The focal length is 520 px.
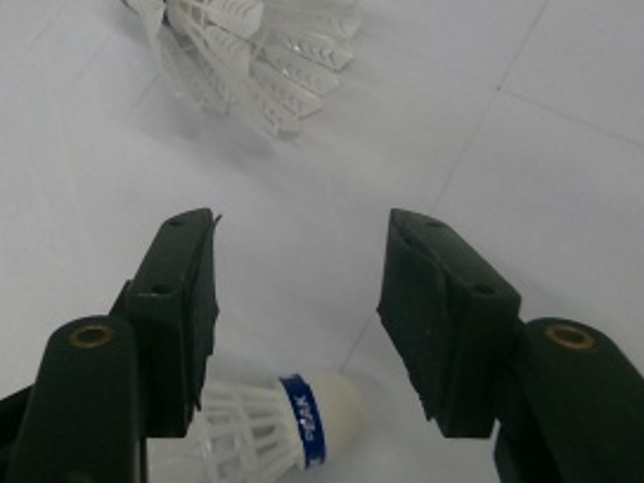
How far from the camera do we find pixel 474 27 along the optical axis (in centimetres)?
20.7

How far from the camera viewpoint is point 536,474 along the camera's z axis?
65mm

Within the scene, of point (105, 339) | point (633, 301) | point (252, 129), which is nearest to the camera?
point (105, 339)

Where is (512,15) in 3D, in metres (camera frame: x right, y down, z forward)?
(0.073, -0.088, 0.208)

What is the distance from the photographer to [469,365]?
0.251 feet

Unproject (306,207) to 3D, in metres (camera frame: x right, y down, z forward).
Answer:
(-0.006, -0.012, 0.184)

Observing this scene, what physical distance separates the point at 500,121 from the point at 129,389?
0.171 meters

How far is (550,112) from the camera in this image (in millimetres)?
195

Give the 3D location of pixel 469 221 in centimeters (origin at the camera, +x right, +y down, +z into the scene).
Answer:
(4.9, -0.7, 18.2)

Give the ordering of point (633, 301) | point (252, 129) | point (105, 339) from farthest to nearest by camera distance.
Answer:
point (252, 129), point (633, 301), point (105, 339)

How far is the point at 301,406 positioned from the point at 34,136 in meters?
0.152

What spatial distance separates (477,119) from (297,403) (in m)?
0.121

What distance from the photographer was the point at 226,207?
184mm

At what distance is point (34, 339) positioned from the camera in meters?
0.169

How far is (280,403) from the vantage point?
0.138 metres

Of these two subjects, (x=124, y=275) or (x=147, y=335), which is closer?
(x=147, y=335)

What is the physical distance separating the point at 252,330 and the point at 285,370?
1.7 cm

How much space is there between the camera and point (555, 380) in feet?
0.216

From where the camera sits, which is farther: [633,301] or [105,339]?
[633,301]

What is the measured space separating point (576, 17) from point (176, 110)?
0.516 feet

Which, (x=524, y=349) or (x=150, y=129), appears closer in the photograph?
(x=524, y=349)

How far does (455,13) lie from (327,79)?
0.189 ft

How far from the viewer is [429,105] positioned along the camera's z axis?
0.643 ft
